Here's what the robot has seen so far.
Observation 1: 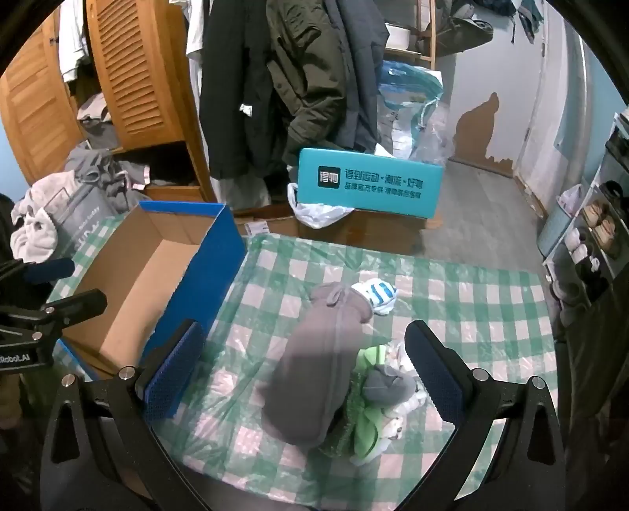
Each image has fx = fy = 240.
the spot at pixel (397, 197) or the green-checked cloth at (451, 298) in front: The green-checked cloth at (451, 298)
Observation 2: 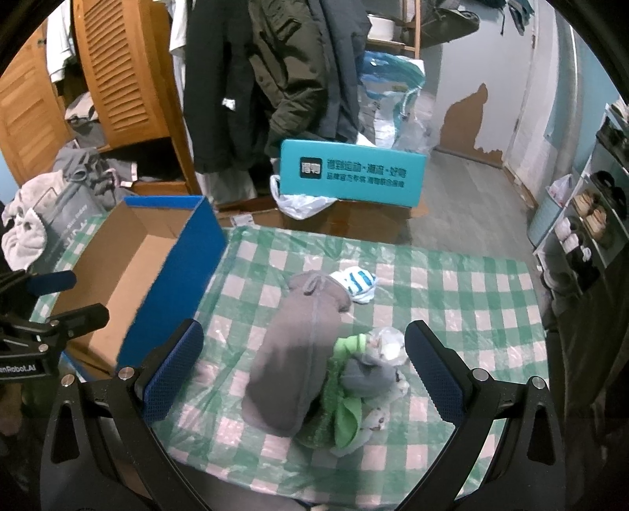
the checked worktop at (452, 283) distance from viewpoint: 35cm
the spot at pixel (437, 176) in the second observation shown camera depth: 119cm
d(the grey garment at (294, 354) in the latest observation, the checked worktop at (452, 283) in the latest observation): 29cm
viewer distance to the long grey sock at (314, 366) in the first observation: 25cm
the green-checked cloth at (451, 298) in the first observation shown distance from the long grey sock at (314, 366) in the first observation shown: 26cm
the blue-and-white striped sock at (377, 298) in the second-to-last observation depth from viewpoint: 32cm
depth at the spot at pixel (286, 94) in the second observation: 48cm
